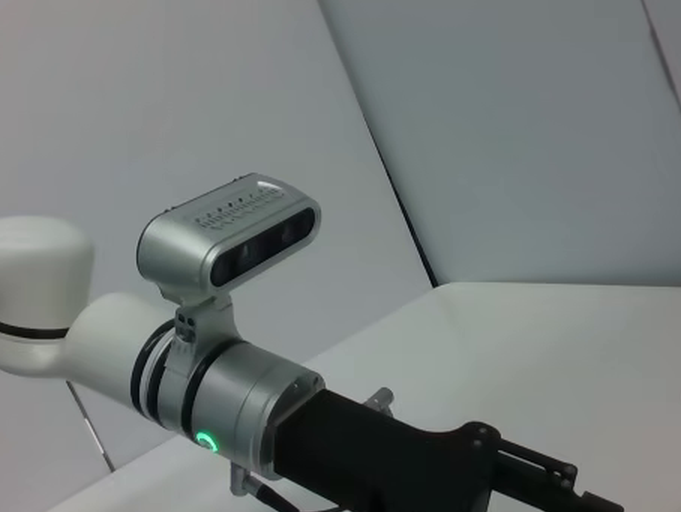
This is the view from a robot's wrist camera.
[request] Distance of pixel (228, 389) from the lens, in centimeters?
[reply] 46.3 cm
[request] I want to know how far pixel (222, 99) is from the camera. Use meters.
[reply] 0.939 m
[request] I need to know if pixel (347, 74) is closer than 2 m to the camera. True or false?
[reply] true
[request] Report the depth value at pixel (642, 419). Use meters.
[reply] 0.557 m
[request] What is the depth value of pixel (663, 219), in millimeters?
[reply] 739 mm
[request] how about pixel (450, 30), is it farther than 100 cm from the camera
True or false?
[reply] false
